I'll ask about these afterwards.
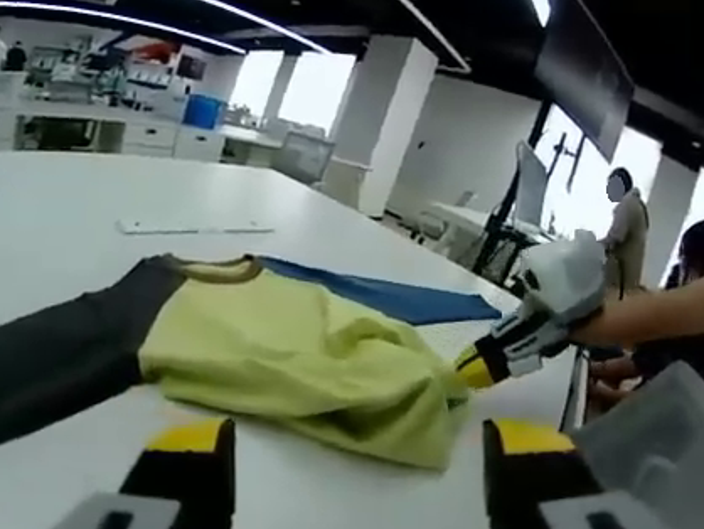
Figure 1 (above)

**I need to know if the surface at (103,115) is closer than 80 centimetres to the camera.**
no

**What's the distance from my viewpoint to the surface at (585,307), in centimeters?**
It's roughly 28 centimetres from the lens.

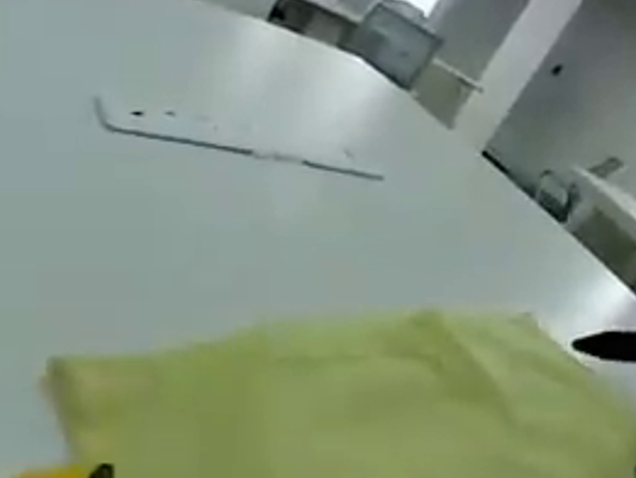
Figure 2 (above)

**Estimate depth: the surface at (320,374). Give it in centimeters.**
That's 24 centimetres.

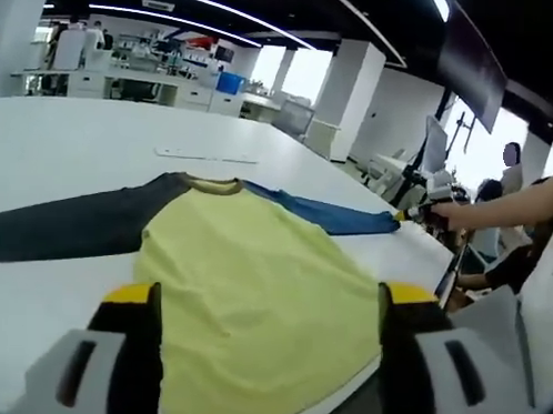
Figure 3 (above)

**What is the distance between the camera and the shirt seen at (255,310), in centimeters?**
Maybe 25 centimetres.

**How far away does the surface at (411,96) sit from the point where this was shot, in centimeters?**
About 408 centimetres from the camera.

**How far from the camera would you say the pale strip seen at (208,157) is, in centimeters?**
I'd say 59 centimetres.

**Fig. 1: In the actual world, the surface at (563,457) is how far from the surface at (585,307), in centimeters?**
It comes to 25 centimetres.

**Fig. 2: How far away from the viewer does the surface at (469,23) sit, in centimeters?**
About 418 centimetres from the camera.

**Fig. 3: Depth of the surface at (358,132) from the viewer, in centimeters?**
That's 457 centimetres.

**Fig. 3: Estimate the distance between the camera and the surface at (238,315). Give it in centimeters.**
Roughly 23 centimetres from the viewpoint.

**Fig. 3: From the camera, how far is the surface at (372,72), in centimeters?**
The depth is 395 centimetres.

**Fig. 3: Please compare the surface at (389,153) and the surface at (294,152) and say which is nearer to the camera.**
The surface at (294,152) is in front.

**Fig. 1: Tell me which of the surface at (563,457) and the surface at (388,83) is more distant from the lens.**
The surface at (388,83) is the more distant one.

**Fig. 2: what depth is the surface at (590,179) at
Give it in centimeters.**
Looks like 219 centimetres.

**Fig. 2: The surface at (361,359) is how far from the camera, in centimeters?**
Around 26 centimetres.

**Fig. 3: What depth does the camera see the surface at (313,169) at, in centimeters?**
The camera is 85 centimetres from the surface at (313,169).

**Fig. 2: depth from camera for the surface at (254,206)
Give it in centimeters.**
35 centimetres.

